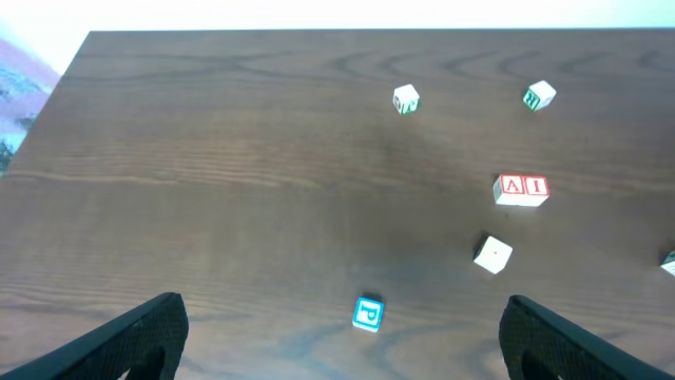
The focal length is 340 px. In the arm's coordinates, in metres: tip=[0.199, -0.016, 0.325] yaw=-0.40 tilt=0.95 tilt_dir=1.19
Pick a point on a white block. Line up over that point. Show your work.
White block: at (519, 190)
Spot straight below the gripper: (347, 360)
Error right in the image ≈ 0.227 m
Error up in the image ≈ 0.200 m
Image right, in the arm's axes = (cos(yaw), sin(yaw)) = (cos(-0.40), sin(-0.40)) = (0.921, -0.389)
Image up, in the arm's axes = (-sin(yaw), cos(yaw)) = (0.389, 0.921)
Move = error right · image right + error up · image up = 0.227 · (0.921, -0.389) + 0.200 · (0.389, 0.921) = (0.287, 0.096) m
Target = tip + move = (0.199, -0.016) + (0.287, 0.096) = (0.486, 0.080) m
Distance to move = √(0.287² + 0.096²) = 0.303 m
Lined up to begin with (within 0.02 m)? 0.303 ≥ 0.02, so no
